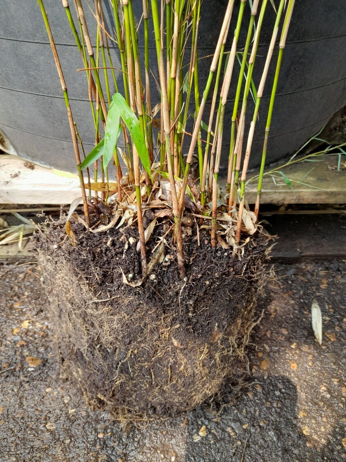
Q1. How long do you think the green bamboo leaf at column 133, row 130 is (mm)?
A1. 110

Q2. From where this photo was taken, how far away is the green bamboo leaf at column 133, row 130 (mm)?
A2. 501

